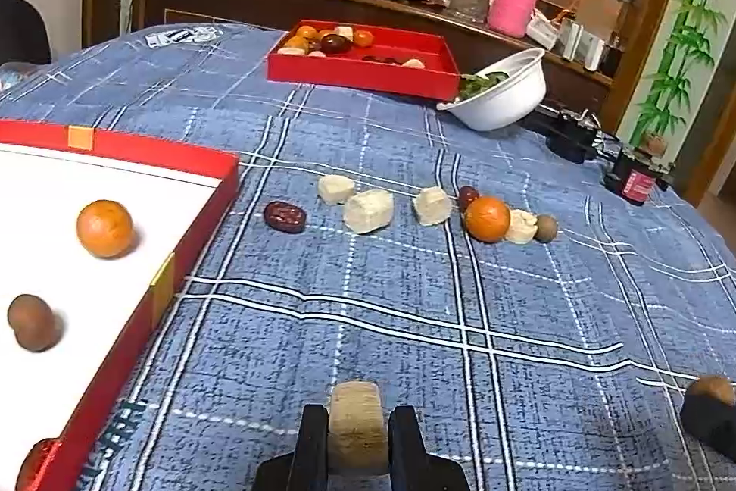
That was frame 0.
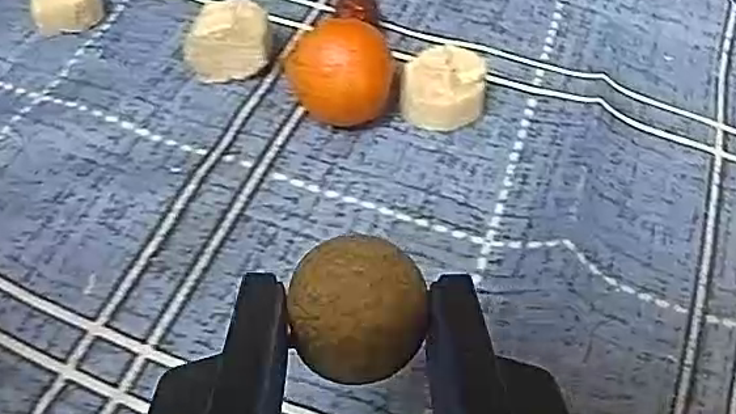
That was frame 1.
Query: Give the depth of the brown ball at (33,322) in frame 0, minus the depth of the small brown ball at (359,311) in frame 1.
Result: 66 millimeters
